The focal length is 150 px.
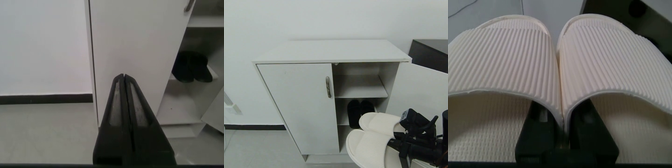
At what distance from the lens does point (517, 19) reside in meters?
0.19

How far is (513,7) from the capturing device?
1.12 m

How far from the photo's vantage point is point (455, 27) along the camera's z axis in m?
1.03

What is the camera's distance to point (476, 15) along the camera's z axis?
1.08 metres

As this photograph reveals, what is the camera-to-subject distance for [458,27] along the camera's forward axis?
40.58 inches

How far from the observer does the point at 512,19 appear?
0.19 m

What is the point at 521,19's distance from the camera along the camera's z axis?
191mm

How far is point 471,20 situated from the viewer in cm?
106.0

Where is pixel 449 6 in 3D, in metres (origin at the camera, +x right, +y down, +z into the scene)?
(-0.869, -0.609, 1.110)

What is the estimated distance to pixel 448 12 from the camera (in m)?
1.09
